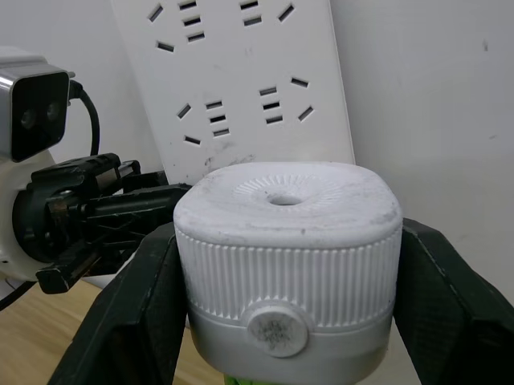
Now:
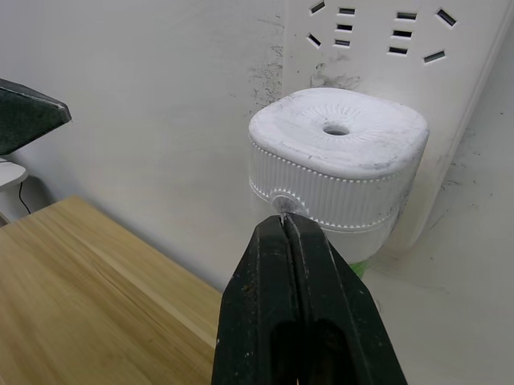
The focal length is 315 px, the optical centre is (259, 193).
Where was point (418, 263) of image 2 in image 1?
hidden
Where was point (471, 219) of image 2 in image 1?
hidden
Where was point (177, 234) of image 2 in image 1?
hidden
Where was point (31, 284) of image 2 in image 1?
[32, 366]
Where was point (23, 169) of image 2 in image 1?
hidden
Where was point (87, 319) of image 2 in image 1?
out of view
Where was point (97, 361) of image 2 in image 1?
out of view
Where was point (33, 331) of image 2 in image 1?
out of view
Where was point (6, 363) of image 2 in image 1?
out of view
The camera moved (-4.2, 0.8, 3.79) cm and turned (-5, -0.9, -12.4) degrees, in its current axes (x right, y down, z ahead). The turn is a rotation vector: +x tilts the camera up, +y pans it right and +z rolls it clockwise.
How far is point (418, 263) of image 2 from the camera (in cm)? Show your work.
In image 1: hidden, so can't triangulate
Depth ≈ 19.0 cm
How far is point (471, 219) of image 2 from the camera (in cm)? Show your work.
In image 1: hidden, so can't triangulate
Depth ≈ 16.1 cm
